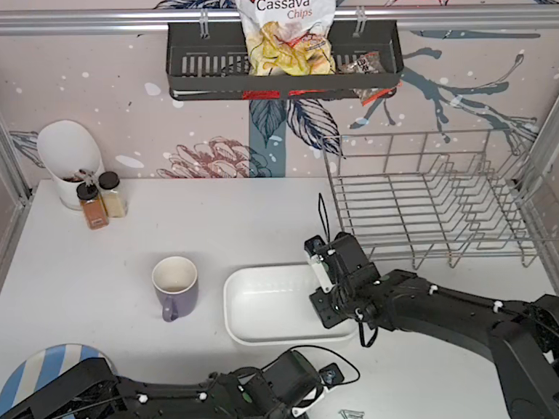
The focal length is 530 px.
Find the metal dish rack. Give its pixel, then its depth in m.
(456, 198), 1.129 m
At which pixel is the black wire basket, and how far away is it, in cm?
(207, 64), 95.1 cm
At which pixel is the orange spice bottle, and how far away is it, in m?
(97, 215), 1.130 m
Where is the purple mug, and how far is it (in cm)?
(174, 278), 98.8 cm
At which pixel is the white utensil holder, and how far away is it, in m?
(73, 153), 1.129 m
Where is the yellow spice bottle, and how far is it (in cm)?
(116, 204), 114.7 cm
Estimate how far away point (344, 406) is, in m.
0.90
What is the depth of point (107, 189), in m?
1.13
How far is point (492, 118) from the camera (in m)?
1.18
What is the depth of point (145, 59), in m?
1.03
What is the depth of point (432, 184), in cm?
120.2
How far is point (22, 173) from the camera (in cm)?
124.9
